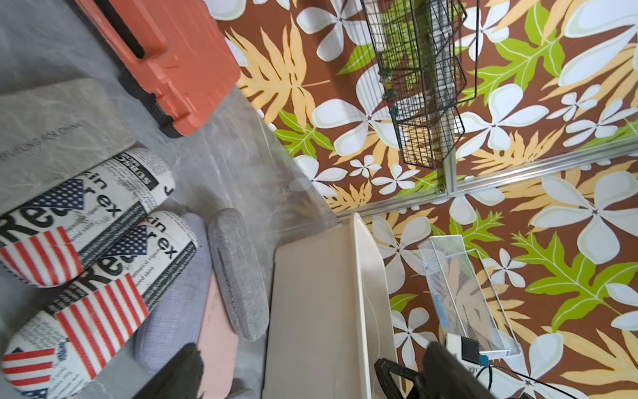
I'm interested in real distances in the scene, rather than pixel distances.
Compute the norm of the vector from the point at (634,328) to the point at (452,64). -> About 648 mm.
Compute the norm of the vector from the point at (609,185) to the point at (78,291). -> About 1099 mm.
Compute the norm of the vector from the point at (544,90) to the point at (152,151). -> About 779 mm.
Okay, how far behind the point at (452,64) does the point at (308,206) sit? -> Just about 232 mm.
